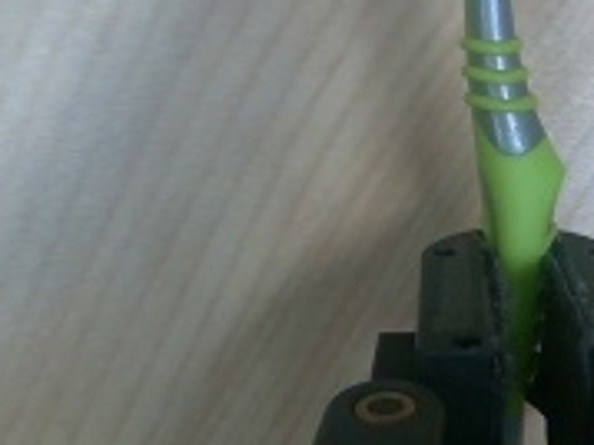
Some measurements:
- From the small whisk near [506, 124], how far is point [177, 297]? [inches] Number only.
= 2.5
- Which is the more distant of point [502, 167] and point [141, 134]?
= point [141, 134]
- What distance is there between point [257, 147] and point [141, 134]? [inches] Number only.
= 0.7
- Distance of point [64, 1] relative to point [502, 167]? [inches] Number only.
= 2.9
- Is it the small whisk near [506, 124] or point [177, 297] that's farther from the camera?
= point [177, 297]
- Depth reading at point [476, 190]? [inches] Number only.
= 4.4
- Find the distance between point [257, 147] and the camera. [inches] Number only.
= 4.7
